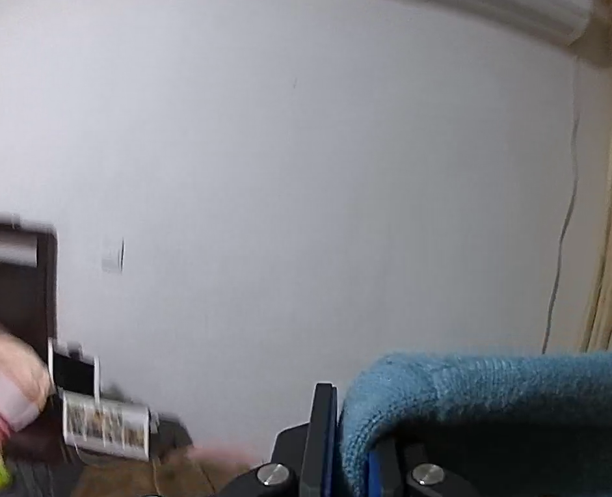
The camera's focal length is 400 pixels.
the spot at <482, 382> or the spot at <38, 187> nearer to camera the spot at <482, 382>
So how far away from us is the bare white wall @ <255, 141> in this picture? 118.2 cm
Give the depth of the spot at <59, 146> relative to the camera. 114.2 cm
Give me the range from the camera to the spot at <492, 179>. 120.3 cm
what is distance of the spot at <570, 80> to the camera 118.1 cm
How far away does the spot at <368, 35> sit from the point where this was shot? 117.0 cm
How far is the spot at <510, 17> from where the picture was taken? 112.3 cm
